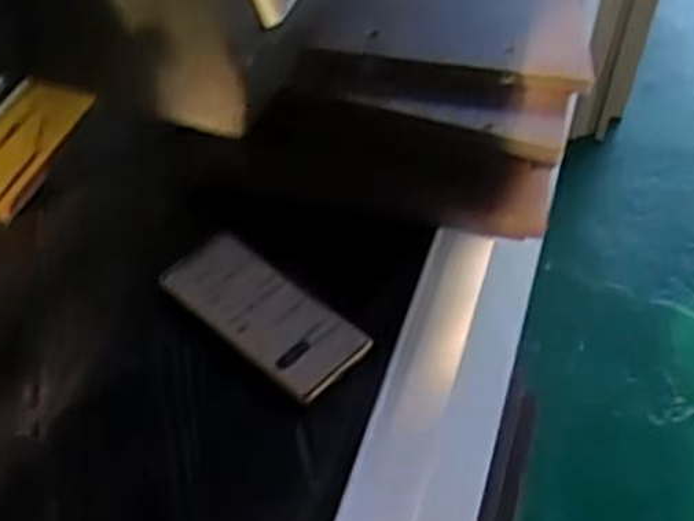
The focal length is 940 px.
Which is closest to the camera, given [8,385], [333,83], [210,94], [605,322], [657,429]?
[210,94]

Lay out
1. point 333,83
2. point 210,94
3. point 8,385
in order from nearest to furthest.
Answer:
point 210,94 < point 8,385 < point 333,83

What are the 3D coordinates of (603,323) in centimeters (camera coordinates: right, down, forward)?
(53.3, 13.1, 193.1)

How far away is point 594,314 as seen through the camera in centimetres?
193.7

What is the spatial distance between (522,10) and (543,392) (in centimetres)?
79.5

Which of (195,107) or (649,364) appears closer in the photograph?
(195,107)

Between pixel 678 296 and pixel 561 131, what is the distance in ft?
4.40

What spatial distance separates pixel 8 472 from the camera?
63.7cm

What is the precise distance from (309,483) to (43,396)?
0.20m

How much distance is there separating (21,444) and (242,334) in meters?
0.17

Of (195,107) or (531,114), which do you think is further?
(531,114)

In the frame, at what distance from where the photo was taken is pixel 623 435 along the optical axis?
173.4 cm

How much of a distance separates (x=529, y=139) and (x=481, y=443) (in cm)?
26.9

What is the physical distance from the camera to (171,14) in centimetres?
41.0

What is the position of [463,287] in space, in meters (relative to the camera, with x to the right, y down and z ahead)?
(0.104, 0.024, 0.830)

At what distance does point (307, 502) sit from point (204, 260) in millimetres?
208

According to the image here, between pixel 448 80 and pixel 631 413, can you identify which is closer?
pixel 448 80

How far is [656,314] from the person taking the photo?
197.4cm

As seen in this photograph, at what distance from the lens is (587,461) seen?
1.68 m

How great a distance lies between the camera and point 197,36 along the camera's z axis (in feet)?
1.38

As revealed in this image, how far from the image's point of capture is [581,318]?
1916 mm

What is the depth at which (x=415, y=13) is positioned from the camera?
3.094 ft

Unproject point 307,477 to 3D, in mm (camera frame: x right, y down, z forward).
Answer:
(-29, 157, 683)
